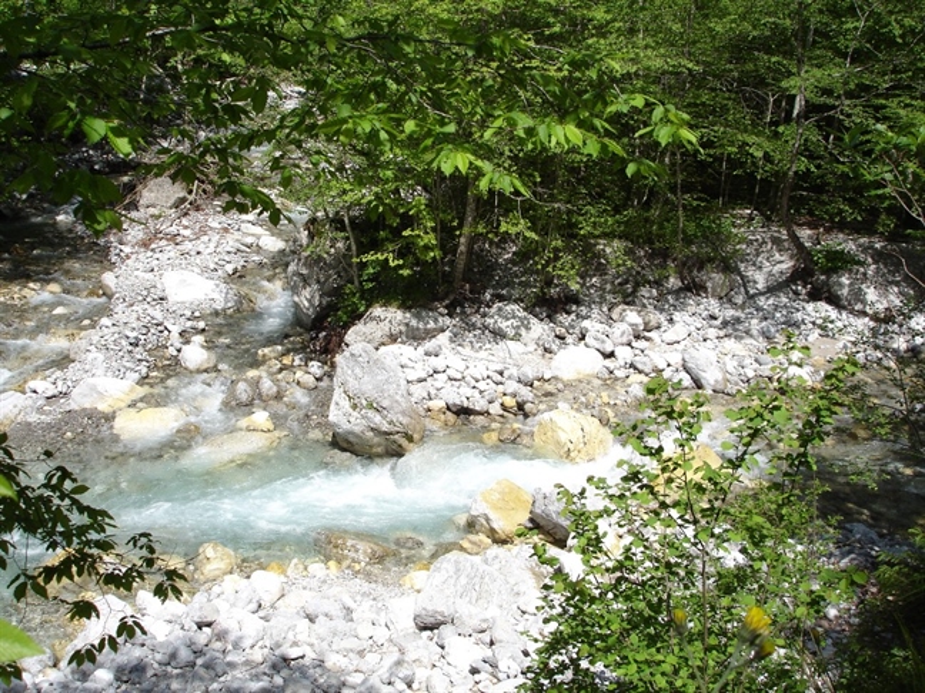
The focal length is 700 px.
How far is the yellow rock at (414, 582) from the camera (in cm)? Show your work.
Endpoints: (399, 580), (426, 580)
Real size ≈ 24.3 cm
Apparent size = 426 - 399 = 27 px
Depth = focal length × real size / apparent size = 700 × 24.3 / 27 = 630.0 cm
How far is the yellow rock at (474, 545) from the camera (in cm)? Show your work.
Endpoints: (459, 544), (492, 543)
Real size ≈ 33.7 cm
Apparent size = √((492 - 459)² + (544 - 543)²) = 33 px
Depth = focal length × real size / apparent size = 700 × 33.7 / 33 = 714.8 cm
